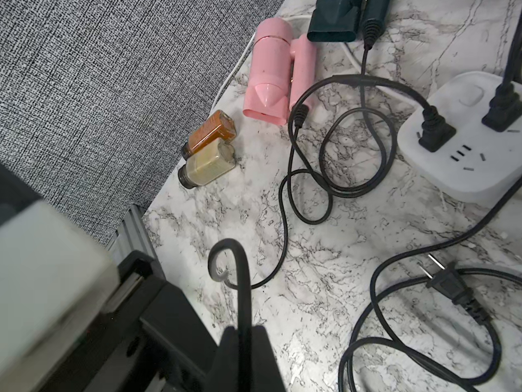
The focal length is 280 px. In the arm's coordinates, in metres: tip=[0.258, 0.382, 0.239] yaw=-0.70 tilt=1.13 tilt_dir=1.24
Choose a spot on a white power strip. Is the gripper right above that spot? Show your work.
White power strip: pixel (478, 135)
Going straight down, the gripper lands at: (249, 345)
Gap right in the picture ≈ 0.112 m
Gap up in the picture ≈ 0.160 m
Picture right, in the arm's axes = (cos(yaw), sin(yaw)) = (cos(-0.70), sin(-0.70)) = (0.765, -0.644)
Picture up, in the arm's axes = (-sin(yaw), cos(yaw)) = (0.644, 0.765)
Move = gap right * picture right + gap up * picture up = 0.112 * (0.765, -0.644) + 0.160 * (0.644, 0.765) = (0.189, 0.050) m
New position = tip + move = (0.258, 0.382) + (0.189, 0.050) = (0.447, 0.432) m
Length of the move = sqrt(0.189^2 + 0.050^2) = 0.196 m
Lined up (within 0.02 m)? 0.196 >= 0.02, so no
